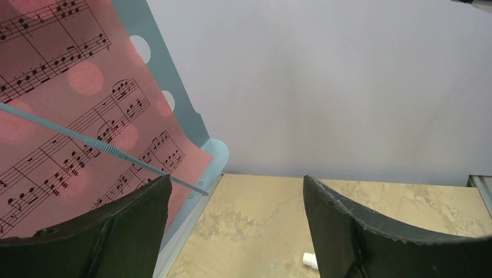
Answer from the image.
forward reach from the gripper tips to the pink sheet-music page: 45 mm
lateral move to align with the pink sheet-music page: left: 95 mm
